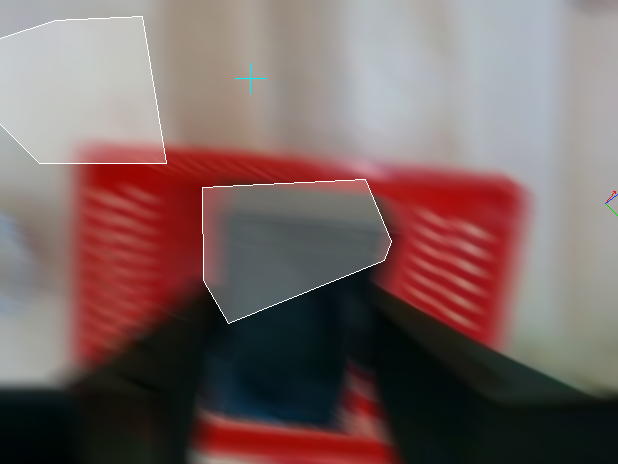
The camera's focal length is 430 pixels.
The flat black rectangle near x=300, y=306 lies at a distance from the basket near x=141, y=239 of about 4.6 in.
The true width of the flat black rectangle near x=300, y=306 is 1.3 in.
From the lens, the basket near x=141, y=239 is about 7.6 in away.
